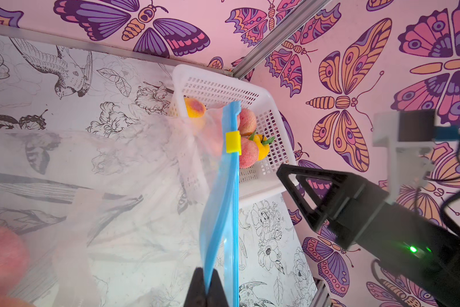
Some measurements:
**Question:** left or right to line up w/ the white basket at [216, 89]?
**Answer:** right

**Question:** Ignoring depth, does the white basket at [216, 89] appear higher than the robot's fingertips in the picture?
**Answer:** yes

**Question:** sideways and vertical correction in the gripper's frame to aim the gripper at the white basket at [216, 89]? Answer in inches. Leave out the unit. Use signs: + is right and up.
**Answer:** [0.9, 1.7]

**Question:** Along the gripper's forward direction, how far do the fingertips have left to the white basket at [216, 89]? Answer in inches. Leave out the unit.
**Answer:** 15.2

